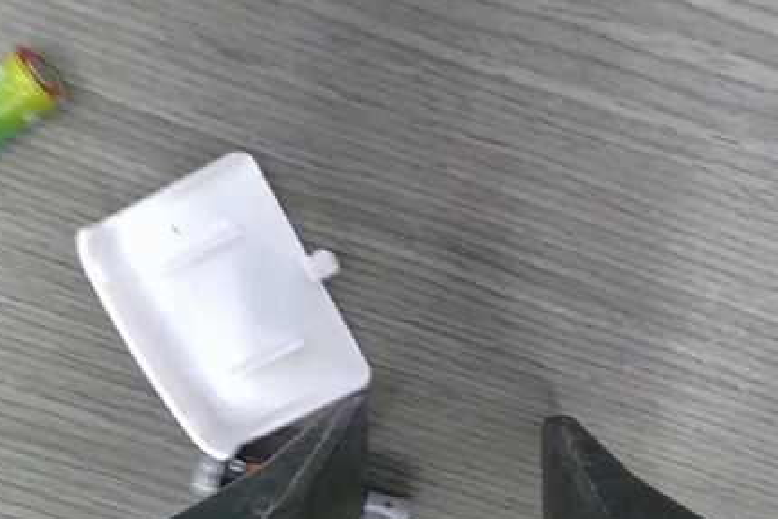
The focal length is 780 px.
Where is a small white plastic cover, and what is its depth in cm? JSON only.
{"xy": [205, 275], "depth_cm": 14.4}
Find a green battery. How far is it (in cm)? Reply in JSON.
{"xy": [15, 92], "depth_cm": 12.7}
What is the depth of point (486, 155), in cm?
13.9
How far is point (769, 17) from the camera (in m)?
0.132
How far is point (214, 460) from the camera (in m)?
0.154
